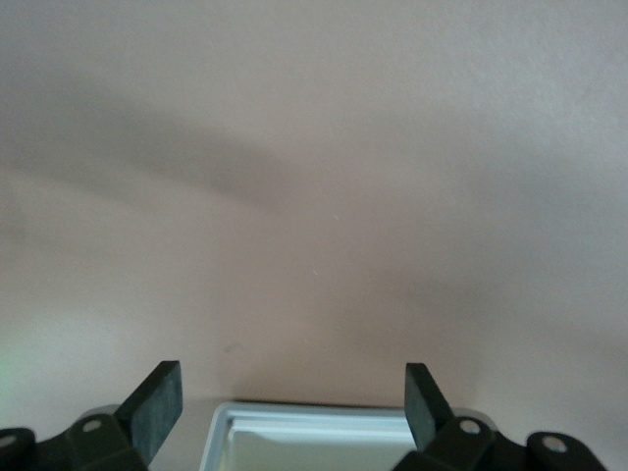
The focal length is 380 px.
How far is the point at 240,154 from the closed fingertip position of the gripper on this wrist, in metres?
0.182

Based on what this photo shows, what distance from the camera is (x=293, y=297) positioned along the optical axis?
0.351m

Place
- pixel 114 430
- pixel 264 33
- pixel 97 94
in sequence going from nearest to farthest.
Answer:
1. pixel 114 430
2. pixel 264 33
3. pixel 97 94

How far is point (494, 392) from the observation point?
409mm

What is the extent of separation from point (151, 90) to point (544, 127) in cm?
28.1

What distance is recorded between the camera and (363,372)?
397 millimetres

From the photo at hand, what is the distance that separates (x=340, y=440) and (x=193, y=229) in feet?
0.920

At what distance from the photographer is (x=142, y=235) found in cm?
32.2

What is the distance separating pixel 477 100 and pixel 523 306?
7.82 inches

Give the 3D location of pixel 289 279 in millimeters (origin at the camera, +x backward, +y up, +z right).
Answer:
(-341, -35, -24)

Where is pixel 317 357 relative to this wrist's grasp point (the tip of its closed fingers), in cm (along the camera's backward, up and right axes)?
(-22.4, -5.8, 1.1)

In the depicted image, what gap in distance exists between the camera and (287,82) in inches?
10.31

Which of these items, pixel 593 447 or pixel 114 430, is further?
pixel 593 447

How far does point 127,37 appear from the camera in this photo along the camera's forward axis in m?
0.250

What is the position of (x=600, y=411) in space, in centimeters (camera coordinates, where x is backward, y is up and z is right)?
(-41.9, -19.1, 31.4)

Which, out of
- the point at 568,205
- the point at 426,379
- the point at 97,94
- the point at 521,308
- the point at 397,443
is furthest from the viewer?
the point at 397,443

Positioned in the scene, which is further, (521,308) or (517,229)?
(521,308)

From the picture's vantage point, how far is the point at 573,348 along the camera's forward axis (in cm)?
37.6

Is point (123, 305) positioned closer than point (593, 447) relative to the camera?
Yes

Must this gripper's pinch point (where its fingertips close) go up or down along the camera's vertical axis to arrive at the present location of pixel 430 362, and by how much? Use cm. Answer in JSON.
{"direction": "down", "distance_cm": 6.4}

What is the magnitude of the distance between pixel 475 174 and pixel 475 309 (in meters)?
0.134

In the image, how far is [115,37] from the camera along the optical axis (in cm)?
25.0

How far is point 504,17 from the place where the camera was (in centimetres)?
24.0

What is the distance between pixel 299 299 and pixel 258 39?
0.705ft

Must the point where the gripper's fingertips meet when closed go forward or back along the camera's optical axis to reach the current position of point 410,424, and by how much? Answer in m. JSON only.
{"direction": "back", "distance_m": 0.024}

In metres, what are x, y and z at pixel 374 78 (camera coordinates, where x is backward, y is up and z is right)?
(-0.259, 0.111, 0.039)

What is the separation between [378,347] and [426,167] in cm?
18.8
